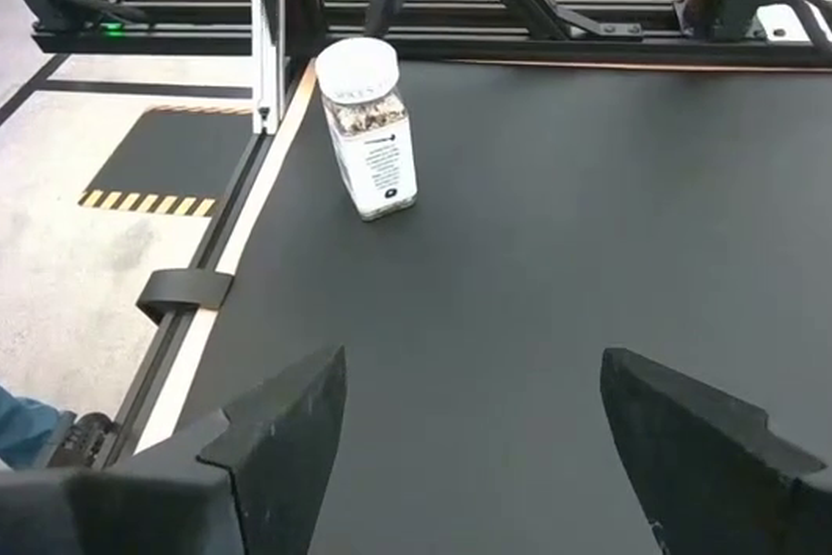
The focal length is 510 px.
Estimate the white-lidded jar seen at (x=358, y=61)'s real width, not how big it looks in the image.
Roughly 4.6 cm.
